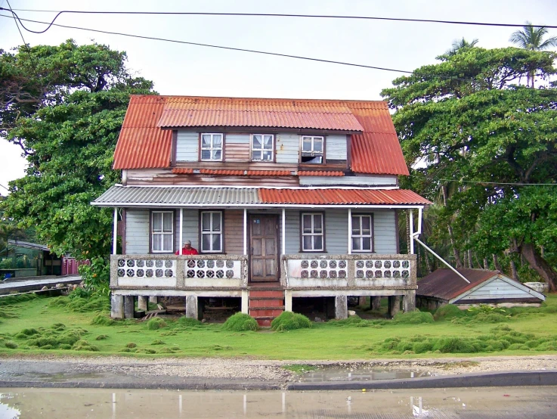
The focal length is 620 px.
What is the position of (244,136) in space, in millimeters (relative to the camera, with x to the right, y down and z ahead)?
(-1179, -2529, 21578)

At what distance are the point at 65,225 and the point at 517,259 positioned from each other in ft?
68.3

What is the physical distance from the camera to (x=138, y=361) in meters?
11.9

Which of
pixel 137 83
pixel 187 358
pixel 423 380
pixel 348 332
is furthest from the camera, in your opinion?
pixel 137 83

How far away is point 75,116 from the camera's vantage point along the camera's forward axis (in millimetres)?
26016

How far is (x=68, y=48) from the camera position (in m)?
27.5

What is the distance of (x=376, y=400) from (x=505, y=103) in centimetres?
1812

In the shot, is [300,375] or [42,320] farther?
[42,320]

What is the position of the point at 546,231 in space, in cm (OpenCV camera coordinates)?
(998, 80, 2320)

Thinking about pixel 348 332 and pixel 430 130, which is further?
pixel 430 130

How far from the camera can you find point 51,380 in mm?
10164

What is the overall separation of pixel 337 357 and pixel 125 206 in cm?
931

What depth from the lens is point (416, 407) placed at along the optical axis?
9.05 m

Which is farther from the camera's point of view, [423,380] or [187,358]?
[187,358]

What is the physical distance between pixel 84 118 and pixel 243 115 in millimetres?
7639

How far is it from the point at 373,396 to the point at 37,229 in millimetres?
18722

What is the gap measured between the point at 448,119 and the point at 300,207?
29.1 feet

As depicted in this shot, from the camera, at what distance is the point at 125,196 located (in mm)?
19859

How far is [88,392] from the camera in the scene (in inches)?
384

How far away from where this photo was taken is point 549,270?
2706 centimetres

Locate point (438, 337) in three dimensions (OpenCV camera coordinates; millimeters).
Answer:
(3619, 2894, 14055)

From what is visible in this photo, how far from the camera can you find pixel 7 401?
30.4ft

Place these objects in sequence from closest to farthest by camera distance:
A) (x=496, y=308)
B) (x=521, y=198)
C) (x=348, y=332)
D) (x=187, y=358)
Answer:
(x=187, y=358) < (x=348, y=332) < (x=496, y=308) < (x=521, y=198)
